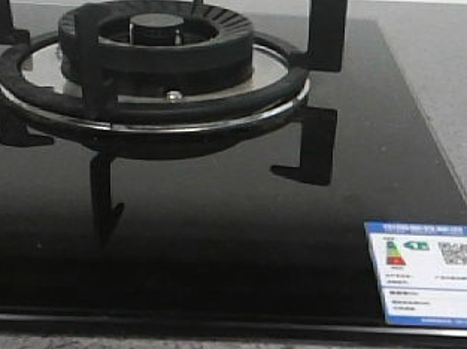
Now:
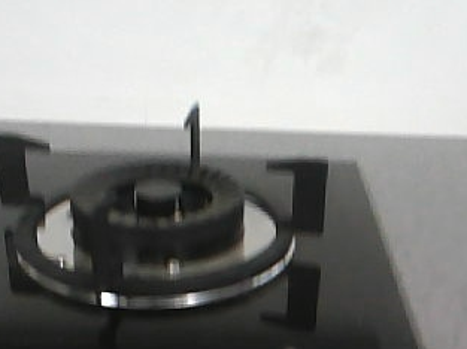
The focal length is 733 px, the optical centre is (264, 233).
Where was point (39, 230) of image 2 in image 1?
[25, 66]
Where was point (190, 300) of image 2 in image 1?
[192, 128]
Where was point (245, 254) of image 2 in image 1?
[254, 88]
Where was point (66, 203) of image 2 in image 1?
[55, 44]
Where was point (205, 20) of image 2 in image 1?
out of view
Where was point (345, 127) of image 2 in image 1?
out of view
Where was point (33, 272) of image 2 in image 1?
[18, 102]
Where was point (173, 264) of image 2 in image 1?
[174, 96]
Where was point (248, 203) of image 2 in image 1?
[257, 49]
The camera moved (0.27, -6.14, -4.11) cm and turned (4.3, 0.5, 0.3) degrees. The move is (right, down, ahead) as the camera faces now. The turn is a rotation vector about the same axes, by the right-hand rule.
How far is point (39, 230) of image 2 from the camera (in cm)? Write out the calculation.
In image 1: (25, 66)
Lens distortion: small
With the camera's turn undone = (25, 66) rotated by (-4.3, -0.5, -0.3) degrees = (21, 124)
Parallax in y = 124 - 230 = -106 px
Pixels from centre = 124 - 233 = -109 px
Depth = (focal length · move down - pixels from centre · move ahead) / parallax = (733 · (-6.14) - (-109) · (-4.11)) / (-106) = (-4500.62 - 447.99) / (-106) = -4948.61 / (-106) = 46.7 cm
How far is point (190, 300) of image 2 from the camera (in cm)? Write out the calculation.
In image 1: (192, 128)
Lens distortion: small
With the camera's turn undone = (192, 128) rotated by (-4.3, -0.5, -0.3) degrees = (186, 184)
Parallax in y = 184 - 300 = -116 px
Pixels from centre = 184 - 233 = -49 px
Depth = (focal length · move down - pixels from centre · move ahead) / parallax = (733 · (-6.14) - (-49) · (-4.11)) / (-116) = (-4500.62 - 201.39) / (-116) = -4702.01 / (-116) = 40.5 cm
